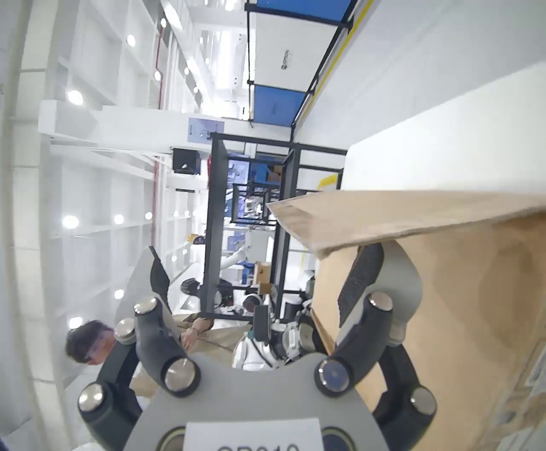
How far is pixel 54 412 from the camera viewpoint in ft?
8.410

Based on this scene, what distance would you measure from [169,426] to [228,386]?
1.6 centimetres

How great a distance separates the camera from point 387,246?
0.087 metres

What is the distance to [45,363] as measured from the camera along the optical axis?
260.5 centimetres

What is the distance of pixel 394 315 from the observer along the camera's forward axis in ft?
0.251

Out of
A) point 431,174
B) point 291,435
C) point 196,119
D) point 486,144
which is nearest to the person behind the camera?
point 291,435

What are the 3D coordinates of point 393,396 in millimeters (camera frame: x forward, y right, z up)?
(69, 44, -58)

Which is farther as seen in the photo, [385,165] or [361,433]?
[385,165]

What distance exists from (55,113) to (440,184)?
4.257 metres

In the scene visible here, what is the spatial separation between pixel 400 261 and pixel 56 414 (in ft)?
15.242

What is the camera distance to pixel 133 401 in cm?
6.9

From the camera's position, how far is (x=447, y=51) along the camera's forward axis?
3.006 ft

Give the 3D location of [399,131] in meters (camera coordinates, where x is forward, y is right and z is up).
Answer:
(0.429, 0.286, 0.209)

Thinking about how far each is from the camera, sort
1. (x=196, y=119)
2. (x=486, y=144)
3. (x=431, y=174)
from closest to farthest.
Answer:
(x=486, y=144)
(x=431, y=174)
(x=196, y=119)

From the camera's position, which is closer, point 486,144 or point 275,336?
point 486,144

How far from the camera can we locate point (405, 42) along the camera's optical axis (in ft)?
4.105

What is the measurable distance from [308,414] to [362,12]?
3.022 metres

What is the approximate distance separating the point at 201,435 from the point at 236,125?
389.7 cm

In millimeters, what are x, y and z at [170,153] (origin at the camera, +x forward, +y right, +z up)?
(3796, -1801, 1364)

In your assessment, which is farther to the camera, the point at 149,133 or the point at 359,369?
the point at 149,133

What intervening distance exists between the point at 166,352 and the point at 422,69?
167.1 centimetres

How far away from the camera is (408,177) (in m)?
0.391

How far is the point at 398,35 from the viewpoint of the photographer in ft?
4.355
